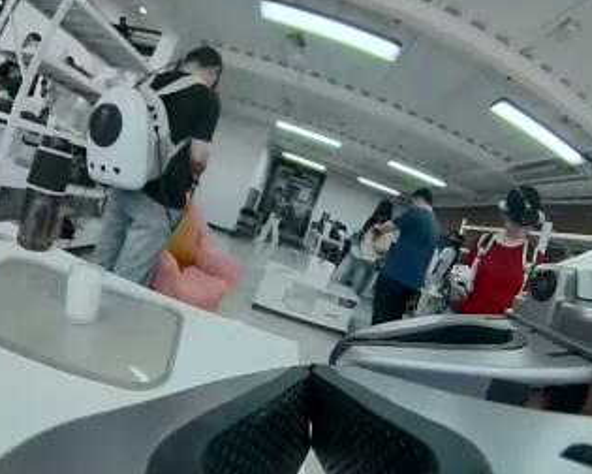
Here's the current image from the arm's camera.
the dish near [124, 341] camera range = 0.39 m
distance from camera to point [373, 192] = 4.68 m
the dish near [124, 341] / point [487, 83] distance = 3.35 m
viewer distance to point [487, 83] = 2.29 m
